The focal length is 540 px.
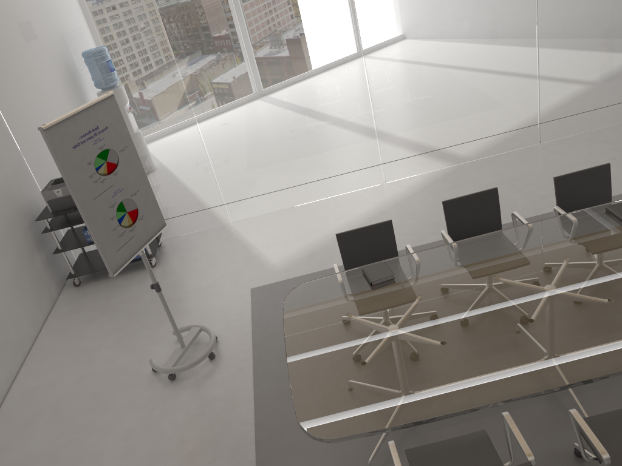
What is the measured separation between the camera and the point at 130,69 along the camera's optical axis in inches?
214

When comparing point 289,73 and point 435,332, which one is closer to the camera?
point 435,332

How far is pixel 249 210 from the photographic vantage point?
6302 millimetres

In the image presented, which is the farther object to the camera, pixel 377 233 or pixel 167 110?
pixel 167 110

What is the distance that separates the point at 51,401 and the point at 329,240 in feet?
9.32

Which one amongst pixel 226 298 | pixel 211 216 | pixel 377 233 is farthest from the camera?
pixel 211 216

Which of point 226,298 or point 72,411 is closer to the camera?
point 72,411

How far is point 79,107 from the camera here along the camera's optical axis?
11.0 feet

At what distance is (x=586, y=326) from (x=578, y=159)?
3657 millimetres

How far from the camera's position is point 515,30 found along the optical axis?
5.70 m

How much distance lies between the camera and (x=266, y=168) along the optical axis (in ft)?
20.0

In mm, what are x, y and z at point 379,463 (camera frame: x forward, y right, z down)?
(3106, 398, 1329)

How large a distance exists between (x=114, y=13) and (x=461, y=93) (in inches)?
145

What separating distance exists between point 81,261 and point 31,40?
7.67 feet

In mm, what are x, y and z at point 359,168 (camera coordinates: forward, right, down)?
(6220, 565, -740)

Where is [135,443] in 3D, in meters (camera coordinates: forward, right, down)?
(3.66, -1.20, 1.44)

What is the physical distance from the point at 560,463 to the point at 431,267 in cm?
128

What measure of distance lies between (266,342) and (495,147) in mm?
3717

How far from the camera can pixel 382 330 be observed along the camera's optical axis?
3.00m

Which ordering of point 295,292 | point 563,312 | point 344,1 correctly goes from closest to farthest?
1. point 563,312
2. point 295,292
3. point 344,1

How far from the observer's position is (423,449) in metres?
2.63

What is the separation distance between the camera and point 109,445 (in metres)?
3.71

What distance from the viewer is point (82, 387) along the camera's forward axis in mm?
4316
